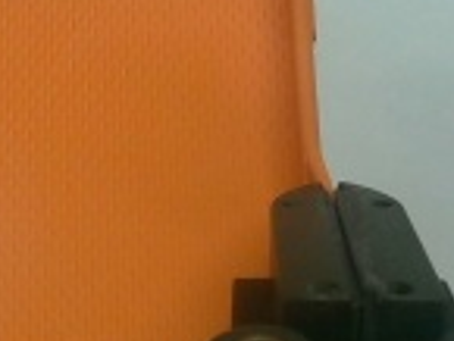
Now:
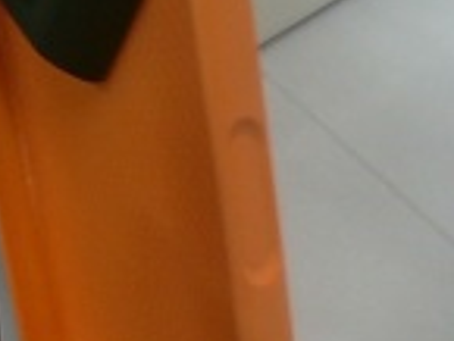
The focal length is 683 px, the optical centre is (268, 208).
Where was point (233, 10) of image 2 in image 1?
moved
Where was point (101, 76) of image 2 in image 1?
moved
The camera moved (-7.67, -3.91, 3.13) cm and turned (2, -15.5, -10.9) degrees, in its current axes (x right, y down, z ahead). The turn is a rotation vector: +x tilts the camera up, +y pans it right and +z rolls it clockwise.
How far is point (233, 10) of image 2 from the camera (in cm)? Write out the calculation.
Same point in image 1: it moved, so can't triangulate
Depth by eye ≈ 9.7 cm
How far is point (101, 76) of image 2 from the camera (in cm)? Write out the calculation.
Same point in image 1: it moved, so can't triangulate
Depth by eye ≈ 12.7 cm
